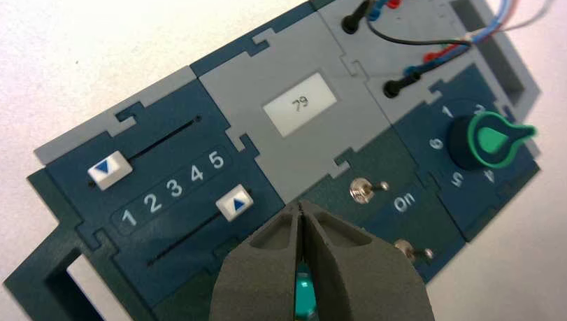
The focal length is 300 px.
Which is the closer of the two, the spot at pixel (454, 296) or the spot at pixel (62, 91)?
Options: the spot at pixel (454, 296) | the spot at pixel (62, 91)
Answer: the spot at pixel (62, 91)
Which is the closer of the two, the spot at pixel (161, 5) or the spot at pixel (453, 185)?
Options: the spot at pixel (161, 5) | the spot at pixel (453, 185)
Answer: the spot at pixel (453, 185)
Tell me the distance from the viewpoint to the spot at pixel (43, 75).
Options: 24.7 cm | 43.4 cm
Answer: 24.7 cm
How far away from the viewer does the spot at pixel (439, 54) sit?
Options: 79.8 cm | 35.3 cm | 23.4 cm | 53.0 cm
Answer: 23.4 cm
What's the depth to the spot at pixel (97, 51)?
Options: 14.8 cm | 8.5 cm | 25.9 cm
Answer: 25.9 cm
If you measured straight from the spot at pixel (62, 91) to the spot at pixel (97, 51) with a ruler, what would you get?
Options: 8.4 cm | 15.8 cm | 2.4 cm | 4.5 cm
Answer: 4.5 cm
